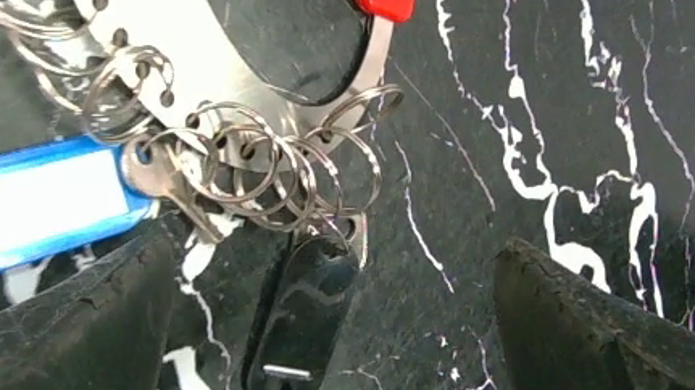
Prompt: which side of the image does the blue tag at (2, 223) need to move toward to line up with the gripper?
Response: Right.

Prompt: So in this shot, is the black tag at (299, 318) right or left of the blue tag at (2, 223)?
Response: Right.

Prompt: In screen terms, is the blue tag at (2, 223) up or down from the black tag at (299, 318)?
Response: Up.

